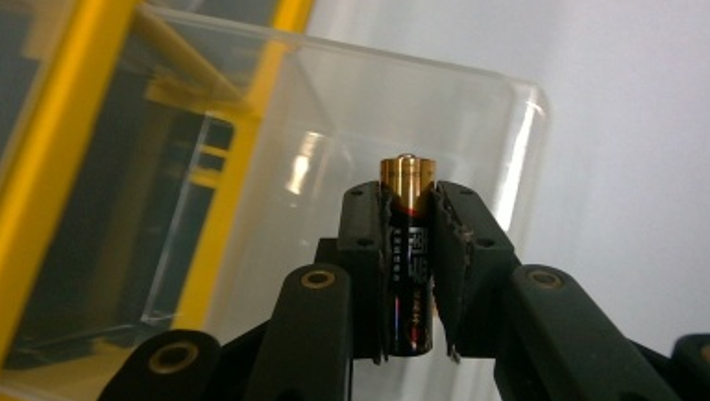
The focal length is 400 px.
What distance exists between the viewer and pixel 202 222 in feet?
0.654

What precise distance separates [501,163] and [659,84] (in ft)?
0.484

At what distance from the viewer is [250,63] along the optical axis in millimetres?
144

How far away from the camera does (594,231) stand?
0.607 ft

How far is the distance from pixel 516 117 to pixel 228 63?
103 mm

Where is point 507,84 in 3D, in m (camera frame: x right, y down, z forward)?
(0.042, -0.032, 0.108)

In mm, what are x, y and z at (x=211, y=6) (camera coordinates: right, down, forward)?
(-55, -75, 158)

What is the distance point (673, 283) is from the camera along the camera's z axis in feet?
0.573

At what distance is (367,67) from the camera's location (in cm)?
12.3

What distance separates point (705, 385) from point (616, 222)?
0.506 ft

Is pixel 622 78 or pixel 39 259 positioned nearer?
pixel 39 259

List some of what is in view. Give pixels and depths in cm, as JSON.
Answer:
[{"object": "battery", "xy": [405, 259], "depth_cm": 9.5}]

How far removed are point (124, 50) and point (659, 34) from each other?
238mm

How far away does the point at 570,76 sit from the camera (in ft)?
0.657

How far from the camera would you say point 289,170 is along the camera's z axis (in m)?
0.219

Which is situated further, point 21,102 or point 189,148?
point 189,148

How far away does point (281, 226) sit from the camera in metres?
0.214
